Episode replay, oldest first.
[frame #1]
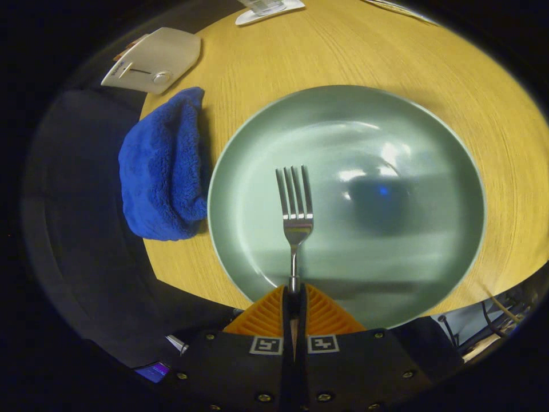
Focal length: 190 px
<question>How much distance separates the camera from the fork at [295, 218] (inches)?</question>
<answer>5.2 inches</answer>
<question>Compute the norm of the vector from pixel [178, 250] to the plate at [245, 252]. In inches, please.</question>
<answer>5.6 inches</answer>
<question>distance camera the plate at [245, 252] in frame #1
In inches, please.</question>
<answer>5.9 inches</answer>
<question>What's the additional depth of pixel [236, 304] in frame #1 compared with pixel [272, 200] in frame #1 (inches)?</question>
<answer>2.0 inches</answer>
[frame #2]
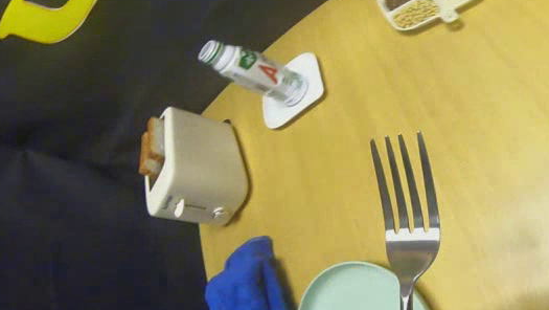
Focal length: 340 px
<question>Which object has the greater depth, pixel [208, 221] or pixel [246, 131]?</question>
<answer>pixel [246, 131]</answer>
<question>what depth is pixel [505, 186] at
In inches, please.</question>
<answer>10.9 inches</answer>
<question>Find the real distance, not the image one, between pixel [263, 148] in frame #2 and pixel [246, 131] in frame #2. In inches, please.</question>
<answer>3.7 inches</answer>
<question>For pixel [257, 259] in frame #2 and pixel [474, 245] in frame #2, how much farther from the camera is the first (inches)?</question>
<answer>6.4 inches</answer>
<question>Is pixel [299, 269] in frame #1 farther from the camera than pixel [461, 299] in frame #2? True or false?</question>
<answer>false</answer>
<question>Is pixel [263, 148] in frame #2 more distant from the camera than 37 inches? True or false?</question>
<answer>false</answer>
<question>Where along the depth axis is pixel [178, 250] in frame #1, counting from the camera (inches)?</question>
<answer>9.2 inches</answer>
